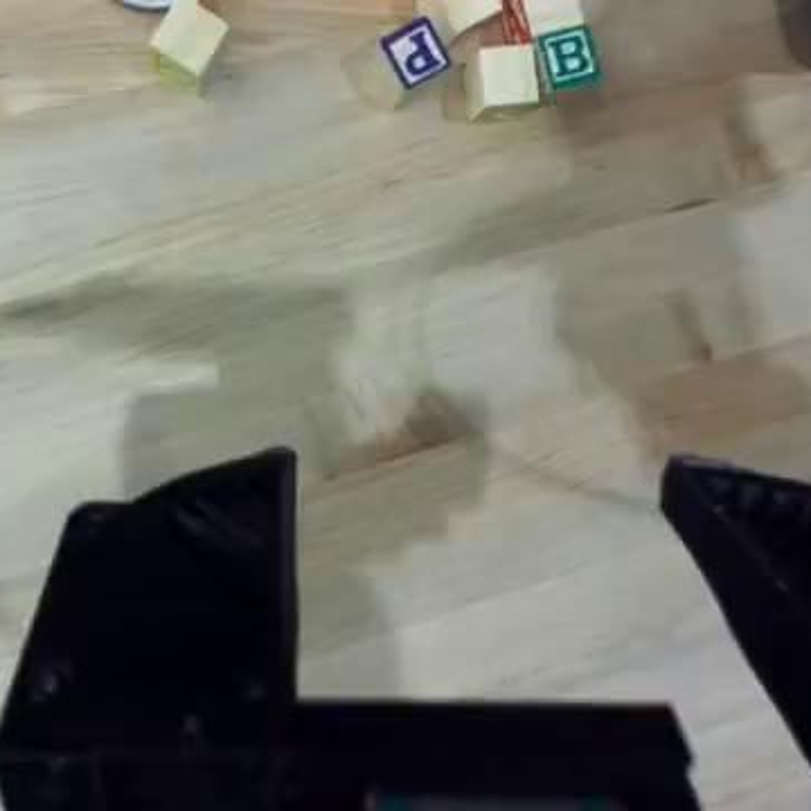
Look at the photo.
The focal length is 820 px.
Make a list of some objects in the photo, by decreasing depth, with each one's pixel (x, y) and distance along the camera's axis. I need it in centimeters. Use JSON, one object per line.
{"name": "wooden letter block", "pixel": [386, 70], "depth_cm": 45.2}
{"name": "wooden letter block", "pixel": [568, 59], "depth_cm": 43.2}
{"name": "wooden letter block", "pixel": [498, 82], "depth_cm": 42.8}
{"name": "wooden letter block", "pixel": [190, 37], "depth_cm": 40.8}

